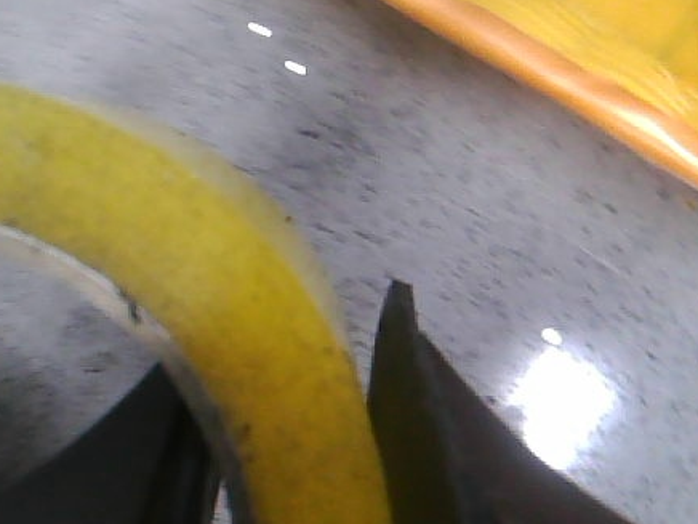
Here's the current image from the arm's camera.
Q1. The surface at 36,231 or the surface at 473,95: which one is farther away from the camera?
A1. I think the surface at 473,95.

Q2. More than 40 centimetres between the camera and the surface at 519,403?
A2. No

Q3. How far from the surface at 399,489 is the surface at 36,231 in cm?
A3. Best guess: 5.4 centimetres.

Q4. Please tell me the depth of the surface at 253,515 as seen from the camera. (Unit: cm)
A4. Its depth is about 9.0 centimetres.

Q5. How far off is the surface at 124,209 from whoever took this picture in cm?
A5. It's 8.4 centimetres away.

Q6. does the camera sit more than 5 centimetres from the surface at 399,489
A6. Yes

